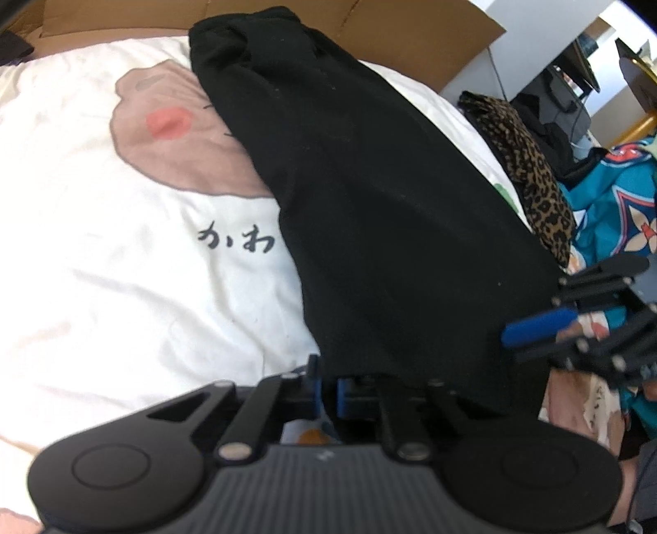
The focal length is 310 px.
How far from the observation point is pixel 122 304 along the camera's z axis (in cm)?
13.8

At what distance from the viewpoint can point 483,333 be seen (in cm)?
21.6

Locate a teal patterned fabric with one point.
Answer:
(609, 213)

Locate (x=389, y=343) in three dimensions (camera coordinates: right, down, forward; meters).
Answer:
(0.035, 0.043, 0.170)

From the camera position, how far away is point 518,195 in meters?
0.400

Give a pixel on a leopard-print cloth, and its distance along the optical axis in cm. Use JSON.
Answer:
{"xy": [530, 180], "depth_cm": 38.0}

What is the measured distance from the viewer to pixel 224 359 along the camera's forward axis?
5.94 inches

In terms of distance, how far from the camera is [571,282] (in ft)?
0.544

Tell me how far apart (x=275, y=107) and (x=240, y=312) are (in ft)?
0.510

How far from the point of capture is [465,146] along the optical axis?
1.348ft

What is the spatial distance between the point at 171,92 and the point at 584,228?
707 millimetres

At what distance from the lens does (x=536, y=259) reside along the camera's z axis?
318mm

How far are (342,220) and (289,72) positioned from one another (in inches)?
6.50

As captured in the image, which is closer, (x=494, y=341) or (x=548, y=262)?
(x=494, y=341)

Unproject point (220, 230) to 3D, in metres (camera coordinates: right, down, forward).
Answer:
(-0.068, -0.023, 0.184)

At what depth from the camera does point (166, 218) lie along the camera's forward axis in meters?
0.171

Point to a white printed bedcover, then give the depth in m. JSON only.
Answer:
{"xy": [102, 247], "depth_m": 0.145}

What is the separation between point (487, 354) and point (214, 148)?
26.1 centimetres

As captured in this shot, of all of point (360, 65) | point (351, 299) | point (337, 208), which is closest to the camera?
point (351, 299)

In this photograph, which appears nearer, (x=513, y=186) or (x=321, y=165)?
(x=321, y=165)

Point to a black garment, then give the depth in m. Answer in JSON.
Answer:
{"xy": [390, 225], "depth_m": 0.230}
